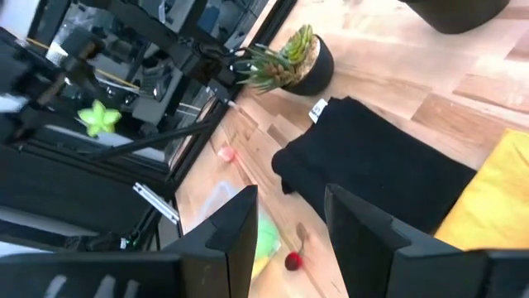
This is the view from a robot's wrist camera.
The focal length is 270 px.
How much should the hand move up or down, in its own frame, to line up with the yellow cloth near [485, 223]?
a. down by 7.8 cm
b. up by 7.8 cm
a
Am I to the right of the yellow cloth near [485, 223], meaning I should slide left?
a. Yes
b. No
b
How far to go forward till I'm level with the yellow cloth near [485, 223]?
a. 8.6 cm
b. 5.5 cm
a
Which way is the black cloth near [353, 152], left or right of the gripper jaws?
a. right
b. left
a
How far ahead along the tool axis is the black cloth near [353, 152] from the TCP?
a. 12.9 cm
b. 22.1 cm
b
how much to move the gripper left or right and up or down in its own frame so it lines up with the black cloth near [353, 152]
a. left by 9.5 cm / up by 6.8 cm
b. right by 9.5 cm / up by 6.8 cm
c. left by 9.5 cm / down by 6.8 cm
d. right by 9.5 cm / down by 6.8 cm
d
